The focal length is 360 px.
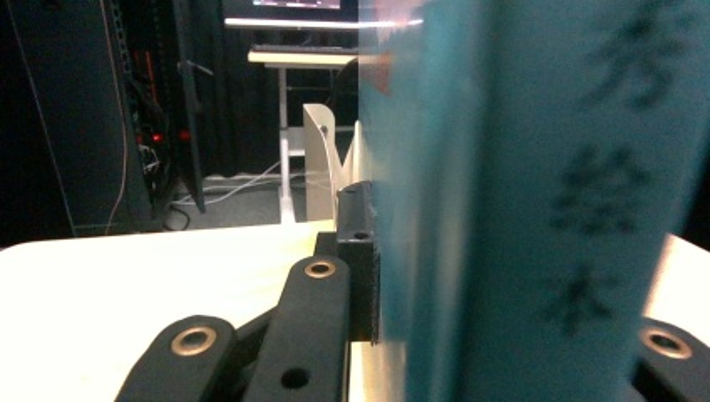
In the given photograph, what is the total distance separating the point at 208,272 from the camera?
1.189ft

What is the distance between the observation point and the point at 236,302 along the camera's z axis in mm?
324

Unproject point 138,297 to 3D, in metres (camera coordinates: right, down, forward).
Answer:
(-0.195, 0.086, 0.324)

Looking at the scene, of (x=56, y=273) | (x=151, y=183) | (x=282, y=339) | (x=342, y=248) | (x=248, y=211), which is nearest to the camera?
(x=282, y=339)

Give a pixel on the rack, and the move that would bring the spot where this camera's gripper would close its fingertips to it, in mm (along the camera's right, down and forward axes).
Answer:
[324,158], offset (-29, -34, 112)

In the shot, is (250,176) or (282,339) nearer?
(282,339)

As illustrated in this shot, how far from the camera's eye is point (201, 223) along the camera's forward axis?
1701 mm

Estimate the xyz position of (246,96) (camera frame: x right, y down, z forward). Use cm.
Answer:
(-57.9, -56.4, 194.6)

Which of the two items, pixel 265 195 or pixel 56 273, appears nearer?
pixel 56 273

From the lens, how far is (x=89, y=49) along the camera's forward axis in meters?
1.054

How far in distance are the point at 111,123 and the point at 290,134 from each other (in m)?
0.794

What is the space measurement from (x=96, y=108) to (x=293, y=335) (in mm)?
1369

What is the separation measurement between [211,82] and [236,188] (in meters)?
0.574

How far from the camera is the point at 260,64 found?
1.887 metres

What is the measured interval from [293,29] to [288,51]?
0.895ft

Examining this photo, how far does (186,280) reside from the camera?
34.8 centimetres

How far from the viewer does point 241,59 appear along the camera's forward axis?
1860 mm

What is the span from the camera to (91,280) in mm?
342
